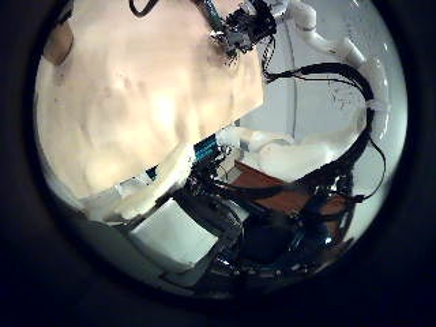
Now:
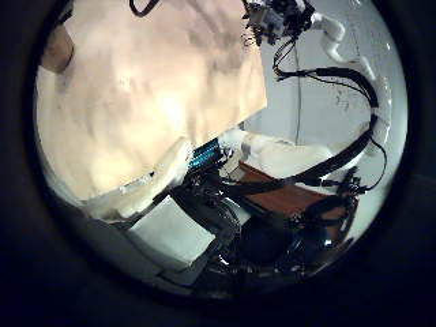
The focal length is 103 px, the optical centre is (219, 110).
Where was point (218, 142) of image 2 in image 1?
[216, 139]
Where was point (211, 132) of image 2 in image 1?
[208, 132]
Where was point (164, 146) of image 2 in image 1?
[160, 145]
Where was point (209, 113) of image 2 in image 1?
[205, 113]
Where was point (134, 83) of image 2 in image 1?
[130, 82]
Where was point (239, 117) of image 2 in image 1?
[234, 117]
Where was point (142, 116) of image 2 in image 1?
[138, 115]
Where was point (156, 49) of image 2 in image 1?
[152, 48]
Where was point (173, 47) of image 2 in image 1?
[170, 46]
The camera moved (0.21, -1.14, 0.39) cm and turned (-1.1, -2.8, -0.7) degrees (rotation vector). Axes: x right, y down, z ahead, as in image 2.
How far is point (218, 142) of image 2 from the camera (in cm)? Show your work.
Same point in image 1: (216, 139)
Lens distortion: small
With the camera's turn undone = (216, 139) rotated by (1.1, 2.8, 0.7) degrees = (221, 137)
Shift in y = 137 - 142 = -5 px, too small to triangulate
Estimated depth ≈ 47.9 cm
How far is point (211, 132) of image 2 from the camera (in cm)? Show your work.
Same point in image 1: (208, 132)
Lens distortion: small
With the camera's turn undone = (208, 132) rotated by (1.1, 2.8, 0.7) degrees = (213, 130)
Shift in x = 213 - 211 = 2 px, too small to triangulate
Estimated depth ≈ 39.9 cm
